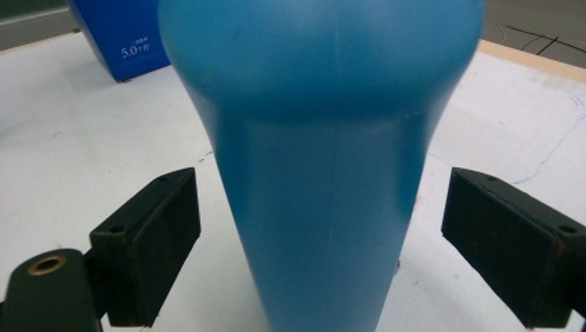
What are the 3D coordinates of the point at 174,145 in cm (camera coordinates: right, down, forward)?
(-10.5, -1.8, 26.9)

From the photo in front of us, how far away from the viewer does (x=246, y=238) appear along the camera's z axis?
0.215 feet

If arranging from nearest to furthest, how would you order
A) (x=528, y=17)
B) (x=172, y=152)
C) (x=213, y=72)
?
(x=213, y=72), (x=172, y=152), (x=528, y=17)

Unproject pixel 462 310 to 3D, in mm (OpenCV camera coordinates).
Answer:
(92, 78, 161)

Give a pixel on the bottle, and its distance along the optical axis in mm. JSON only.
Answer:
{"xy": [318, 172], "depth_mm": 44}

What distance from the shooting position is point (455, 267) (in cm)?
17.8

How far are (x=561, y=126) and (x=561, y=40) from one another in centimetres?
222.2

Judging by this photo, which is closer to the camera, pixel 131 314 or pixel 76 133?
pixel 131 314

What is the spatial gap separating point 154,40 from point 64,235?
0.241m

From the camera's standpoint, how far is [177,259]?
80mm

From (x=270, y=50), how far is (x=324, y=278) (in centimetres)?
5.2

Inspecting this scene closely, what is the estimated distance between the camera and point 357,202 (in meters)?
0.050

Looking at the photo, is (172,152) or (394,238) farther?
(172,152)

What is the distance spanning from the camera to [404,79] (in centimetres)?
3.5

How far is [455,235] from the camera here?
0.092 meters

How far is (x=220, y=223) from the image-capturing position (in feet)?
0.689

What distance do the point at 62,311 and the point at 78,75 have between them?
1.400 ft

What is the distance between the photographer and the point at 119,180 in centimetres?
24.3
